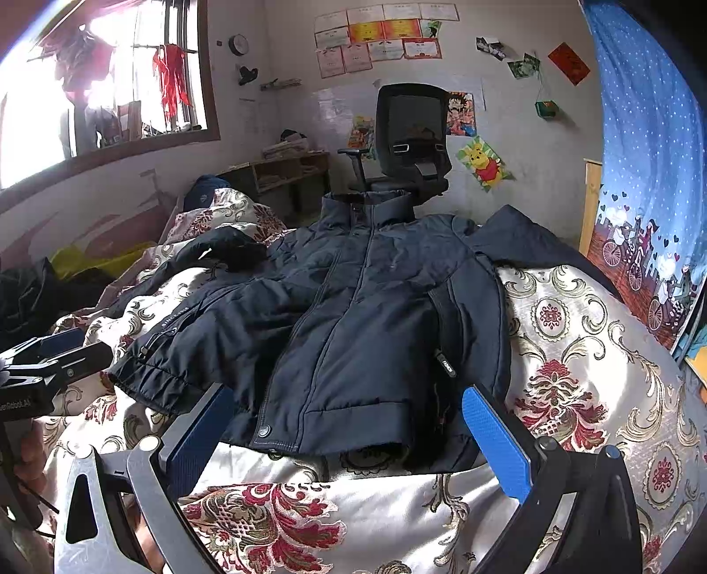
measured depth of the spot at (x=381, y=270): 18.4 inches
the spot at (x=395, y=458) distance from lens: 8.8 inches
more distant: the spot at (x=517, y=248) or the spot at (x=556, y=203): the spot at (x=556, y=203)
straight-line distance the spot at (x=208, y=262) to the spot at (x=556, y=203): 92.1 inches
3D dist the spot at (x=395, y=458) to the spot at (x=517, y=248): 16.1 inches
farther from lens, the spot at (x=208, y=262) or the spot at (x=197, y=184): the spot at (x=197, y=184)
